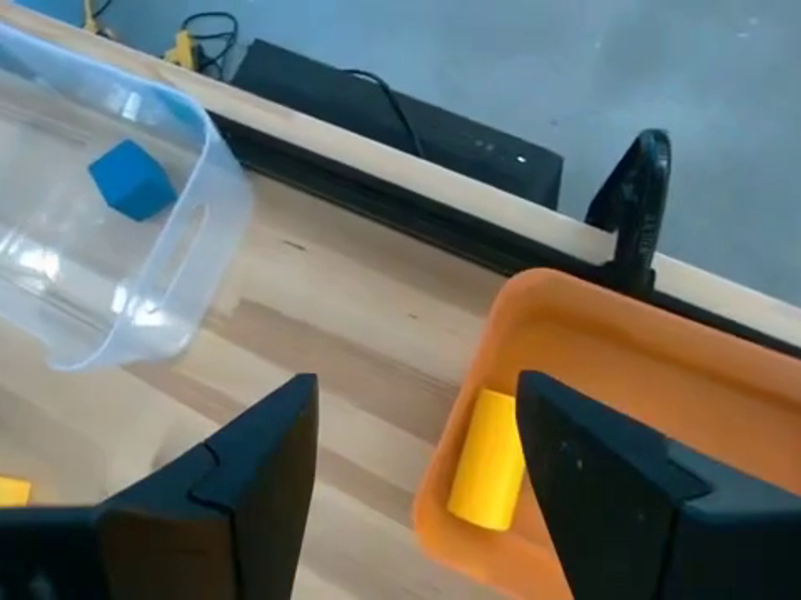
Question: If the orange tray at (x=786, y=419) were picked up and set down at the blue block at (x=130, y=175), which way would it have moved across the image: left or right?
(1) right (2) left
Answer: (2) left

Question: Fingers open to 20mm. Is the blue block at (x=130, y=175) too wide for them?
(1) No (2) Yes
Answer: (2) Yes

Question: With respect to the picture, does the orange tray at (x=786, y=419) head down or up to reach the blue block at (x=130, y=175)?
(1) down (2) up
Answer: (2) up

